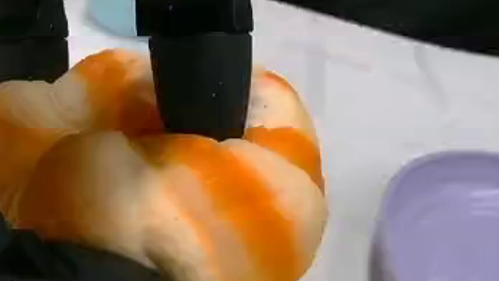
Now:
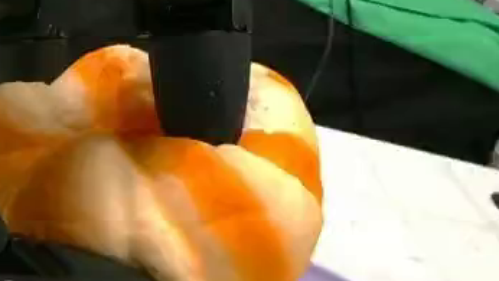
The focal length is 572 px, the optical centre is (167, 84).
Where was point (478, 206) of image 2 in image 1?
out of view
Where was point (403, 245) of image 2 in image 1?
out of view
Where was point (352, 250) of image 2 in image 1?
out of view
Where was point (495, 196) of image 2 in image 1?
out of view
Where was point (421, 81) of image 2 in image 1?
out of view
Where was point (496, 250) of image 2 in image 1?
out of view
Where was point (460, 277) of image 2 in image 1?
out of view
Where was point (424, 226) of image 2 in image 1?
out of view
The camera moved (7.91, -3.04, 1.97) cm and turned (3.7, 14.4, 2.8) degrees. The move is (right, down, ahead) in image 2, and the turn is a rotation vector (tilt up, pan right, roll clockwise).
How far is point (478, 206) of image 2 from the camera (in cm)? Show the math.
Match in image 1: out of view, so can't triangulate
Depth ~ 49.1 cm
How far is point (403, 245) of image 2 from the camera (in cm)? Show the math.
Match in image 1: out of view, so can't triangulate
Depth ~ 40.0 cm
